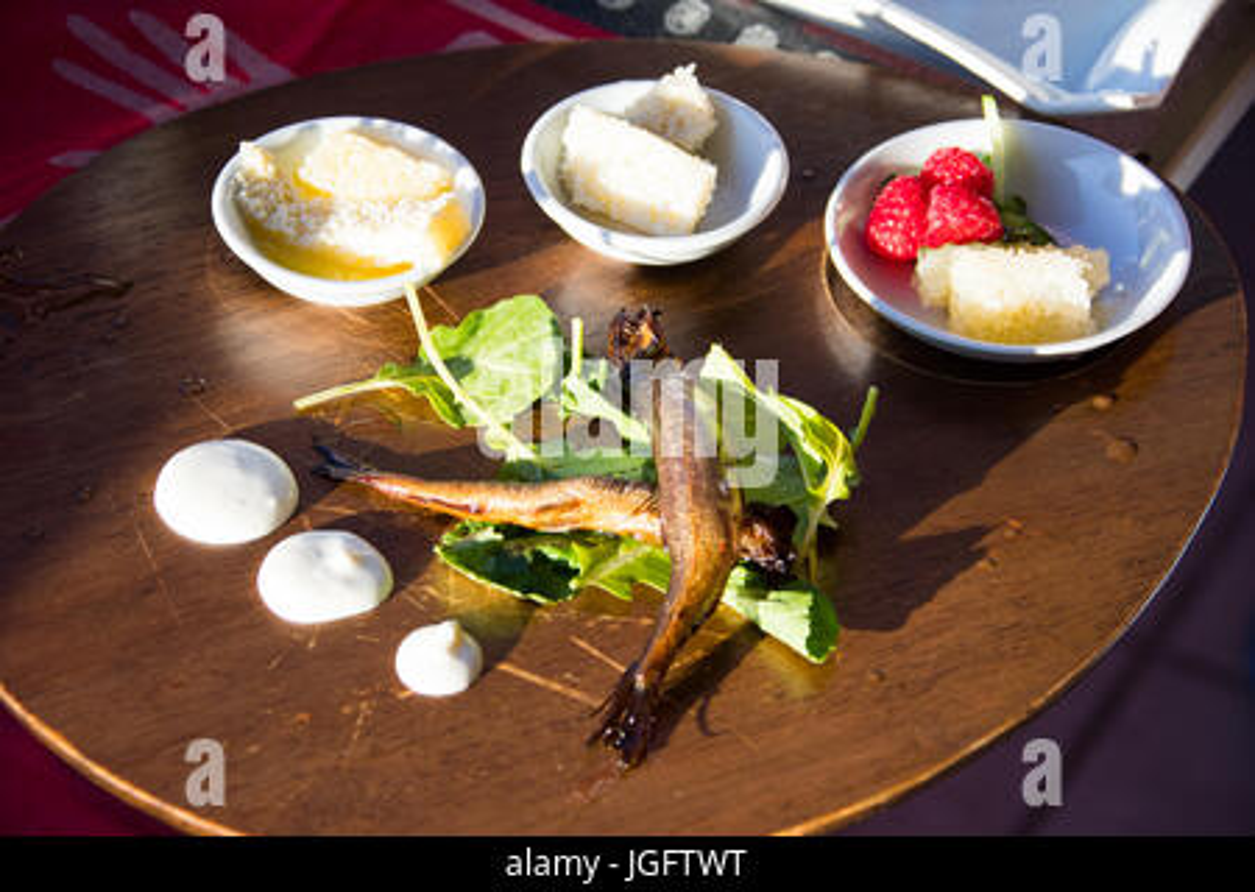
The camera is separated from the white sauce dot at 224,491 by 41.2 cm.
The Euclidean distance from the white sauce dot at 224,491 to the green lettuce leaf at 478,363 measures 7.3 cm.
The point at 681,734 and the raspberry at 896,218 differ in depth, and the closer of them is the point at 681,734.
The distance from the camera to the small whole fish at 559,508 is 39.9 cm.
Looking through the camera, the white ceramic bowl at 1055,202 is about 49.8 cm away.
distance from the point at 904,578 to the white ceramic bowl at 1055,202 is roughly 14.8 cm
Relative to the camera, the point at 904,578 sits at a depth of 40.7 cm.
